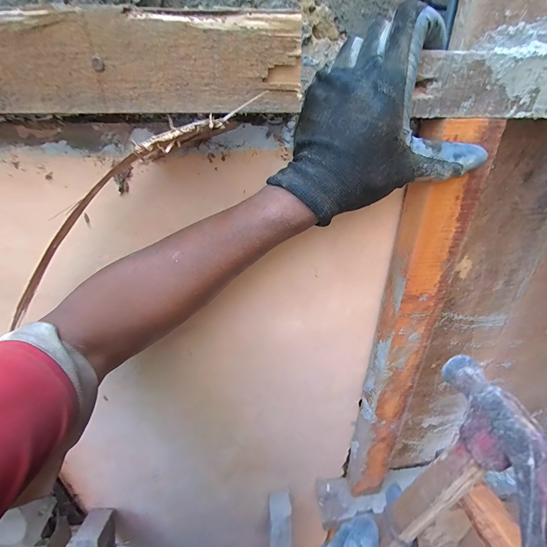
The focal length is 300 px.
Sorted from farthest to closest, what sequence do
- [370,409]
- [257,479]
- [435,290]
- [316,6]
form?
[257,479] > [370,409] > [435,290] > [316,6]

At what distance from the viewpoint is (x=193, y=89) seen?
20.9cm

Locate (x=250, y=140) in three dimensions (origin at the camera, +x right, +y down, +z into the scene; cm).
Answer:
(-2.1, -11.9, 26.7)

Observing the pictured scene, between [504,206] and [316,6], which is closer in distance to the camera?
[316,6]

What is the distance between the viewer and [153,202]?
0.952 feet

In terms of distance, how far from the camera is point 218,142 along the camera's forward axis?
0.864 feet

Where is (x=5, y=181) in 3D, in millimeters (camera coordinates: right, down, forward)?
(-232, -80, 259)

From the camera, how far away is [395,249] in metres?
0.33

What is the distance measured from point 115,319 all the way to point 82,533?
0.48m

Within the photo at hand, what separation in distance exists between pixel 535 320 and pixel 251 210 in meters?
0.47

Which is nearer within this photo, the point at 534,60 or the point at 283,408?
the point at 534,60

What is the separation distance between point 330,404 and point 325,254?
0.854 ft

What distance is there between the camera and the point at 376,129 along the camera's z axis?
0.21m

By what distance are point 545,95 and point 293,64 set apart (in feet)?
0.67

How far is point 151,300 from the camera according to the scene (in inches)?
9.54

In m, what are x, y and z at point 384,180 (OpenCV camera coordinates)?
(0.085, -0.071, 0.229)

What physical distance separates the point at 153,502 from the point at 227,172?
58.0 centimetres

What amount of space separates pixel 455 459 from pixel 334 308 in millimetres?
179

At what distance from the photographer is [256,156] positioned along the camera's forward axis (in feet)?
0.90

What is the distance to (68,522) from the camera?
502 mm

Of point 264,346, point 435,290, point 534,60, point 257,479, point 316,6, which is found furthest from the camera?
point 257,479

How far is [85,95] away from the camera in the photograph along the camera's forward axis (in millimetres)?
206

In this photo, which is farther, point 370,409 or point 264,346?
point 370,409
